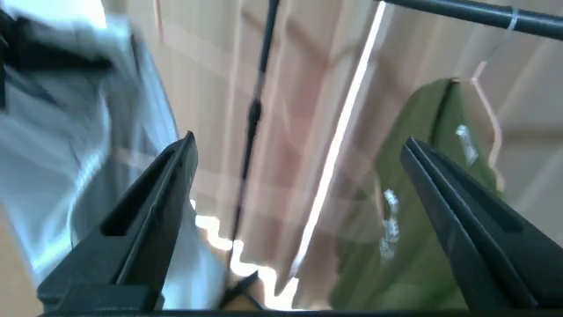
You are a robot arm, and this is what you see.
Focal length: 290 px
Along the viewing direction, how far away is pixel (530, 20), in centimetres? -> 30.8 cm
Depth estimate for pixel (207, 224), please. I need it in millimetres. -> 1340 mm
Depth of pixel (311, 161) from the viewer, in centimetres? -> 79.0 cm
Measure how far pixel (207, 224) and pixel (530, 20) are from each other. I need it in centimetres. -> 128.2 cm
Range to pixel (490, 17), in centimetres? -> 33.1 cm
